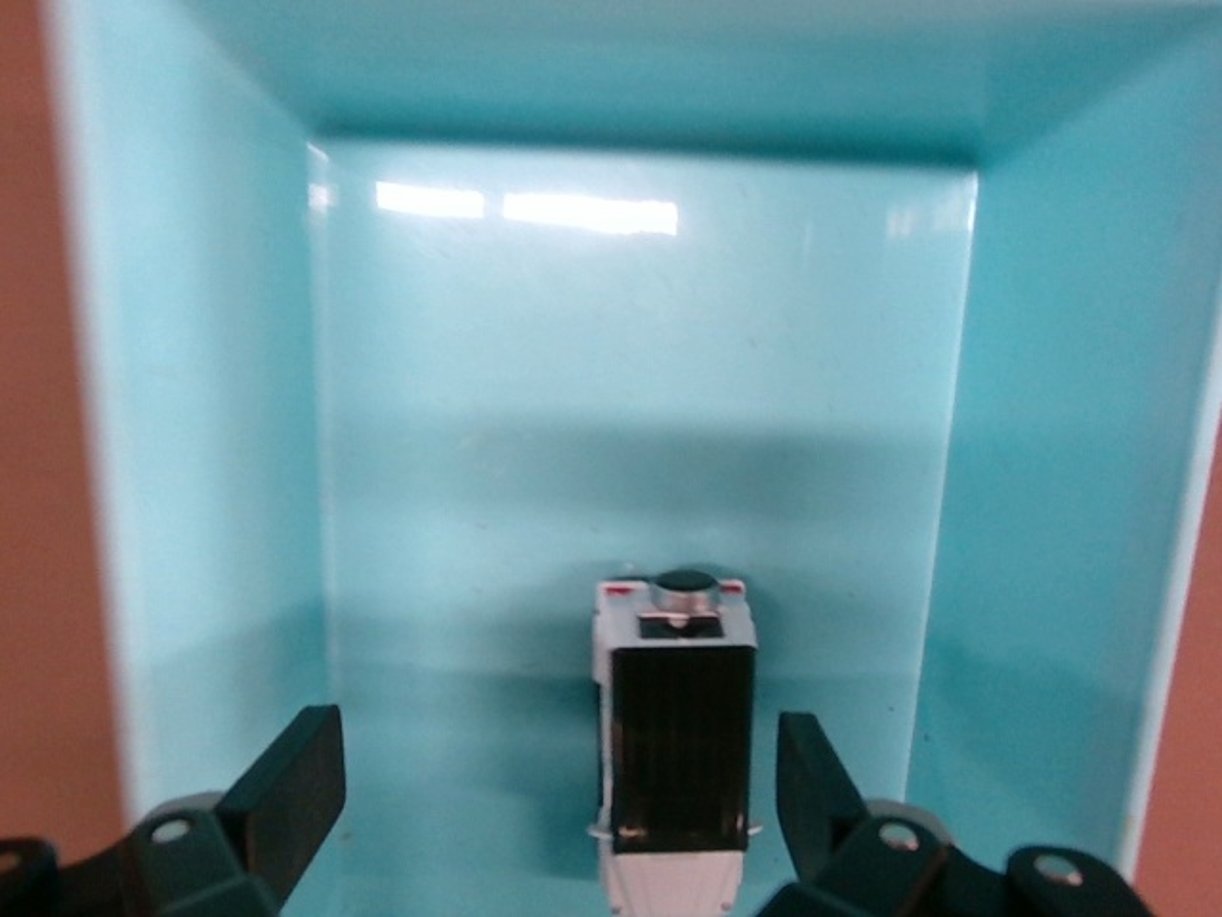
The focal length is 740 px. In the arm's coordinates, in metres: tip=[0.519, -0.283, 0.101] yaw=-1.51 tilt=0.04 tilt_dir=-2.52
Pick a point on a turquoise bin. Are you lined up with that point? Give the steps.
Turquoise bin: at (489, 306)
Where the gripper would land: (576, 584)
Offset right in the image ≈ -0.026 m
Offset up in the image ≈ 0.098 m
Image right, in the arm's axes = (cos(yaw), sin(yaw)) = (cos(-1.51), sin(-1.51)) = (0.061, -0.998)
Image up, in the arm's axes = (-sin(yaw), cos(yaw)) = (0.998, 0.061)
Move = offset right · image right + offset up · image up = -0.026 · (0.061, -0.998) + 0.098 · (0.998, 0.061) = (0.096, 0.032) m
Goal = tip + move = (0.519, -0.283) + (0.096, 0.032) = (0.615, -0.251) m
Length of the move = √(0.096² + 0.032²) = 0.101 m
Lined up (within 0.02 m)? 0.101 ≥ 0.02, so no
